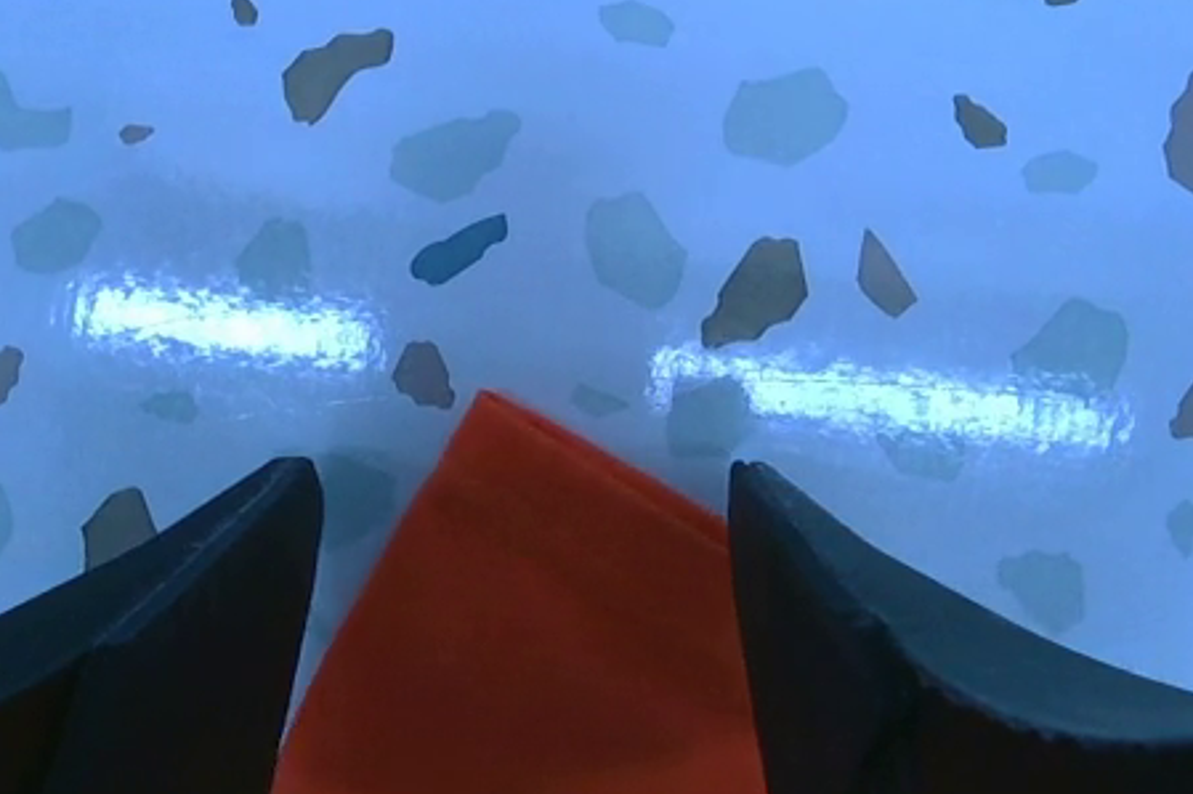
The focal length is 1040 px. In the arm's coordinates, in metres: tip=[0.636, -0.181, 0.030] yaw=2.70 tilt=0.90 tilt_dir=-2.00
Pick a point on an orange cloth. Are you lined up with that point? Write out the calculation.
Orange cloth: pixel (522, 760)
Going straight down, the gripper lands at: (523, 476)
Error right in the image ~ 0.000 m
Error up in the image ~ -0.043 m
Image right, in the arm's axes = (cos(yaw), sin(yaw)) = (cos(2.70), sin(2.70)) = (-0.904, 0.427)
Image up, in the arm's axes = (-sin(yaw), cos(yaw)) = (-0.427, -0.904)
Move = error right * image right + error up * image up = 0.000 * (-0.904, 0.427) + (-0.043) * (-0.427, -0.904) = (0.018, 0.039) m
Goal = tip + move = (0.636, -0.181) + (0.018, 0.039) = (0.654, -0.142) m
Distance to move = sqrt(0.018**2 + 0.039**2) = 0.043 m
Lined up (within 0.02 m)? 0.043 >= 0.02, so no
